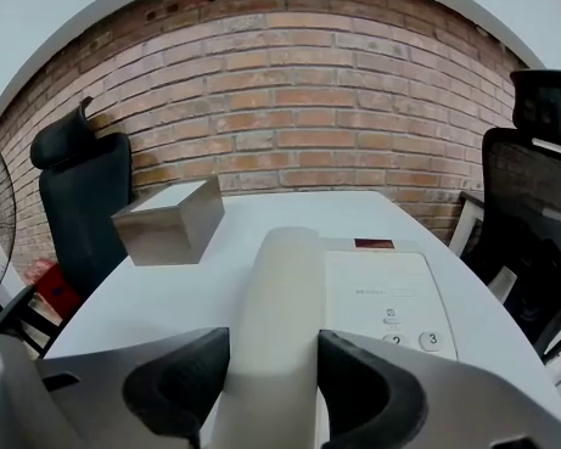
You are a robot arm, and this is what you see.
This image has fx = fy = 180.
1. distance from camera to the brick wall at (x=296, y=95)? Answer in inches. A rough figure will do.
19
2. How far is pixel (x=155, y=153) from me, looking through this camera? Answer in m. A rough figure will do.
0.52
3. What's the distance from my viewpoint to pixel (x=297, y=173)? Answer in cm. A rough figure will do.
57
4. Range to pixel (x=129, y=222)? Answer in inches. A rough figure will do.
9
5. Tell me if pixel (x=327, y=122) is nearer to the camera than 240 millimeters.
nope
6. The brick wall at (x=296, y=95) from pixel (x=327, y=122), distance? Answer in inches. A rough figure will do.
5
